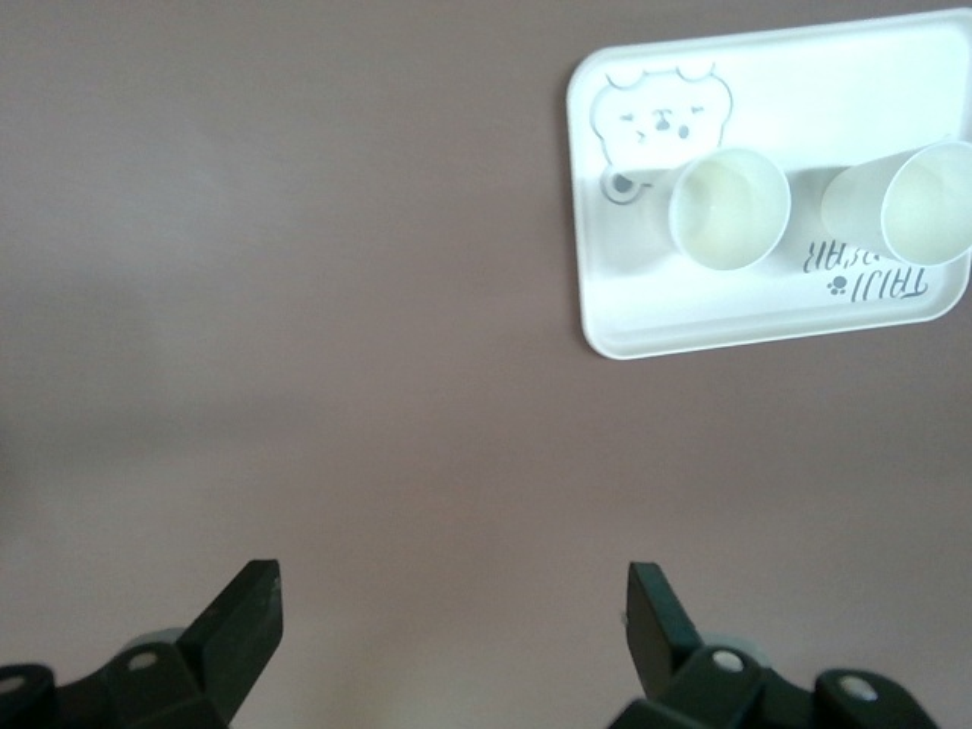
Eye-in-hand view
With pixel x increasing to the right, is the image centre's x minus the tray at <822, 97>'s x-coordinate negative or positive?
(A) positive (B) negative
Answer: B
If the image were mistakenly rotated a full 360 degrees, which side of centre would the tray at <822, 97> land on, right or left?
(A) right (B) left
Answer: A
If the white cup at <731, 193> were pushed sideways toward the image's nearest edge, would it go right or left?
(A) right (B) left
Answer: A
